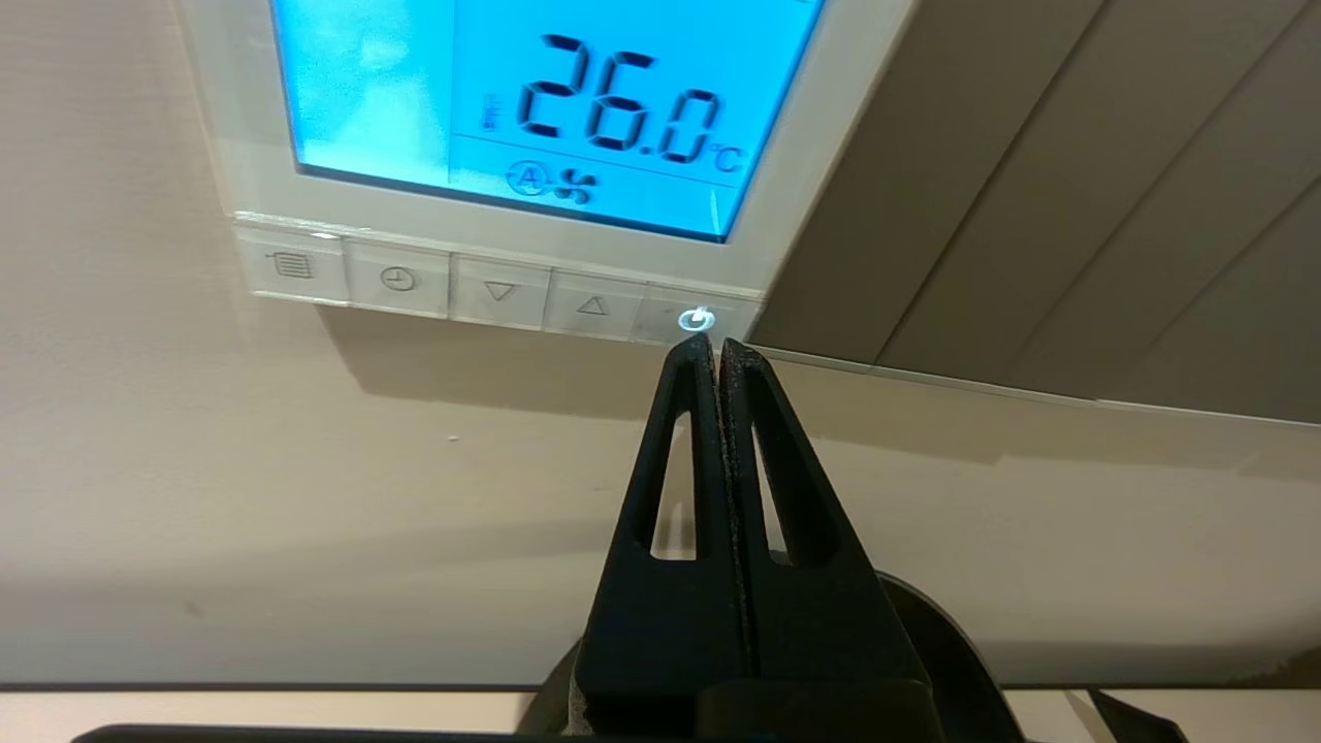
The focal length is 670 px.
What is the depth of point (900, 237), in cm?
11.4
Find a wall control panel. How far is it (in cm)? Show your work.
Position in the image: (794, 185)
Opposite edges: (218, 172), (830, 172)
Size in pixels = 830 - 218 = 612 px
True size: about 8.8 cm
Distance = focal length * true size / size in pixels = 670 * 8.8 / 612 = 9.6 cm
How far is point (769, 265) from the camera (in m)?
0.112
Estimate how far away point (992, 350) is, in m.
0.135
